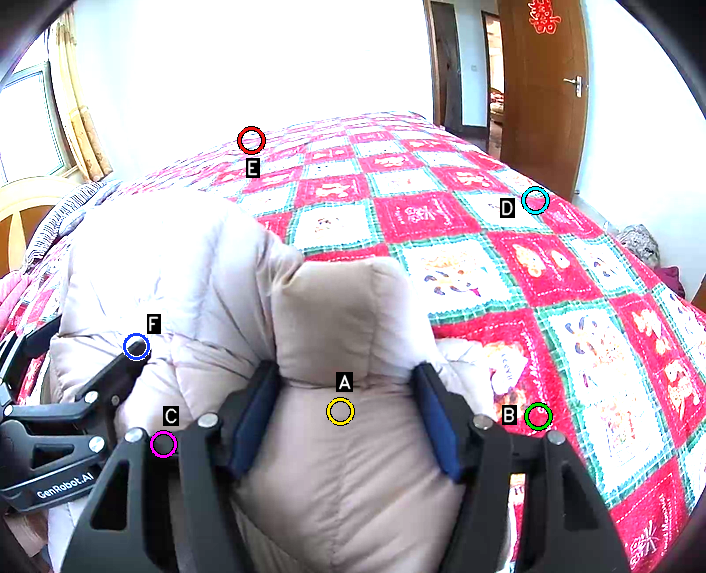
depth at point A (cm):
9
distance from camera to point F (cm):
11
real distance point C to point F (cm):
7
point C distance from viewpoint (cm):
6
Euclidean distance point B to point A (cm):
11
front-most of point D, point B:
point B
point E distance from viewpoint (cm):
84
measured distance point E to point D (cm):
96
